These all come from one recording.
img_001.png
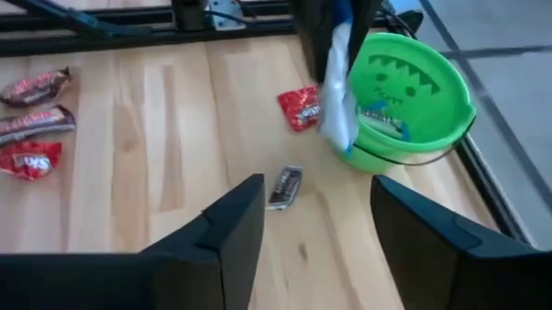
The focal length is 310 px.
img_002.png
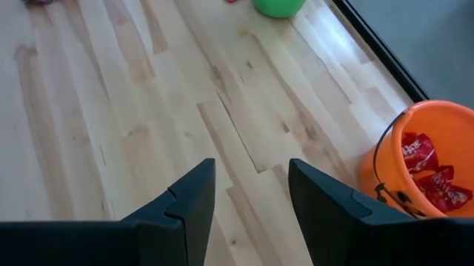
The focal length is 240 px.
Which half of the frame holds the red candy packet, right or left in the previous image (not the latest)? Left
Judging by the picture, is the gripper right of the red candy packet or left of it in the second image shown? Left
